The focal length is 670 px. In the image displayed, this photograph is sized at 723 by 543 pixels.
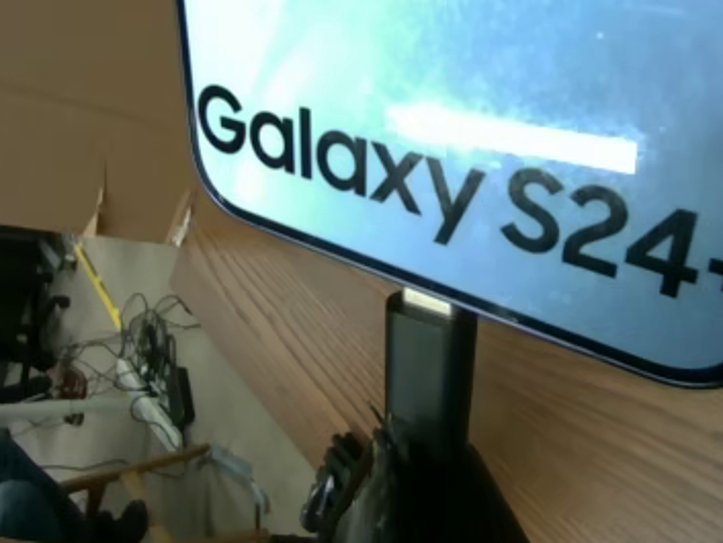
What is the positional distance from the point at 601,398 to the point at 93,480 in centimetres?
222.8

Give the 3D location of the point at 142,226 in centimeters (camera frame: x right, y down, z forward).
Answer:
(-27.1, -5.8, 86.8)

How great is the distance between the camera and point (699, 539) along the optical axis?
36.9 cm

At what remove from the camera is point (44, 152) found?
76.5 cm

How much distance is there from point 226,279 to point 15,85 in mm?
296

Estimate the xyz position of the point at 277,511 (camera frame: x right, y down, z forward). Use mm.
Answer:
(-246, 725, 2106)

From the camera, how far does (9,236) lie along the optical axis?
12.404ft

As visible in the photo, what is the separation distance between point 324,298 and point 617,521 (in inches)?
13.26

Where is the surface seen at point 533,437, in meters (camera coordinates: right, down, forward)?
(0.121, 0.115, 0.459)

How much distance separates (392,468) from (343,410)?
0.542 m

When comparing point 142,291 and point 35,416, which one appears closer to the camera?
point 142,291

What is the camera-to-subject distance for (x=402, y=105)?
0.235ft

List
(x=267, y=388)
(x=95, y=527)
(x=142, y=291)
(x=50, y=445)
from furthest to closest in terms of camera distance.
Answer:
1. (x=50, y=445)
2. (x=142, y=291)
3. (x=95, y=527)
4. (x=267, y=388)

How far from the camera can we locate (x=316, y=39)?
75 mm

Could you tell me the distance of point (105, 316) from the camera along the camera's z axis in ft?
10.818

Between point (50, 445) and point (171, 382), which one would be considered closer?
point (171, 382)

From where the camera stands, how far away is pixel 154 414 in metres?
2.793

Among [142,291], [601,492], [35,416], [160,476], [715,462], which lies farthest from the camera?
[35,416]

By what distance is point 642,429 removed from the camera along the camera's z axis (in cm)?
39.8

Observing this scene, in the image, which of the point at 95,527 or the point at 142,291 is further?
the point at 142,291

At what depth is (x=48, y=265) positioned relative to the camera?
3835mm

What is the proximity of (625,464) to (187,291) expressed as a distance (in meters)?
0.602

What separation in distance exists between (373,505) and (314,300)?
58.9 centimetres
